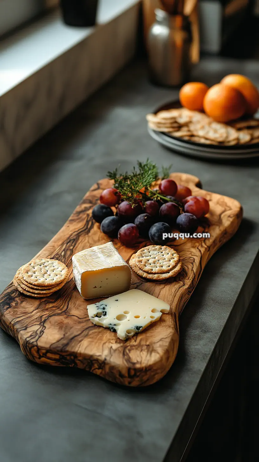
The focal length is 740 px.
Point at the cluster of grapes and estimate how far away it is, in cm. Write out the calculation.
Pixel: (150, 213)
Edge pixels: (95, 220), (208, 207)
Span in pixels = √((208 - 95)² + (220 - 207)²) = 114 px
Real span ≈ 16.9 cm
Distance = focal length · real span / span in pixels = 740 · 16.9 / 114 = 109.7 cm
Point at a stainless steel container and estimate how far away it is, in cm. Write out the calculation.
Pixel: (169, 49)
Edge pixels: (169, 15), (169, 86)
Span in pixels = 86 - 15 = 71 px
Real span ≈ 15.2 cm
Distance = focal length · real span / span in pixels = 740 · 15.2 / 71 = 158.4 cm
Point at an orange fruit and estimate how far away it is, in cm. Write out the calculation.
Pixel: (223, 103)
Edge pixels: (204, 98), (245, 108)
Span in pixels = √((245 - 204)² + (108 - 98)²) = 42 px
Real span ≈ 7.7 cm
Distance = focal length · real span / span in pixels = 740 · 7.7 / 42 = 135.7 cm
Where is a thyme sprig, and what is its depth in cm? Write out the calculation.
Pixel: (140, 182)
Edge pixels: (108, 177), (168, 177)
Span in pixels = 168 - 108 = 60 px
Real span ≈ 9.1 cm
Distance = focal length · real span / span in pixels = 740 · 9.1 / 60 = 112.2 cm
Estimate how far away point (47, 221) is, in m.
1.184
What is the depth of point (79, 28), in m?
1.607
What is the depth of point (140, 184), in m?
1.110
